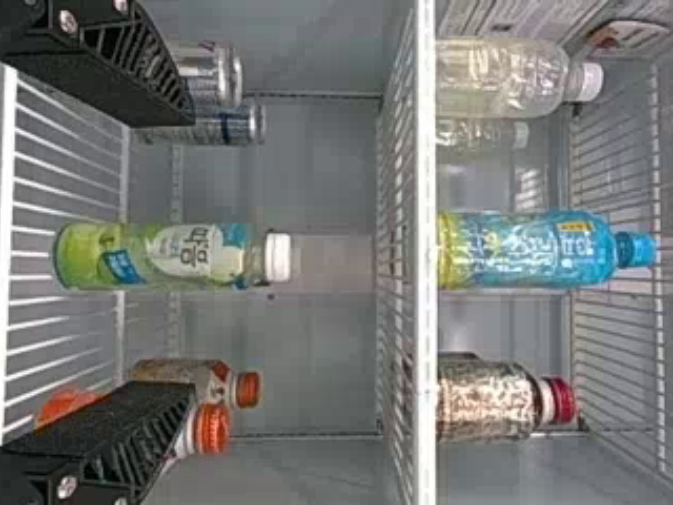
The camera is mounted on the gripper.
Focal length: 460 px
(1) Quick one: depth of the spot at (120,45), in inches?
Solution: 5 inches
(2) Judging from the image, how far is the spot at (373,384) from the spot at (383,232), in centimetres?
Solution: 22 centimetres
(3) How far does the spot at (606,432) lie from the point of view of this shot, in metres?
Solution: 0.58 metres
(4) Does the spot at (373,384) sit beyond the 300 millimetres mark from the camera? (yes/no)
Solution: yes
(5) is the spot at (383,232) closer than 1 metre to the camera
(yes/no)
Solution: yes
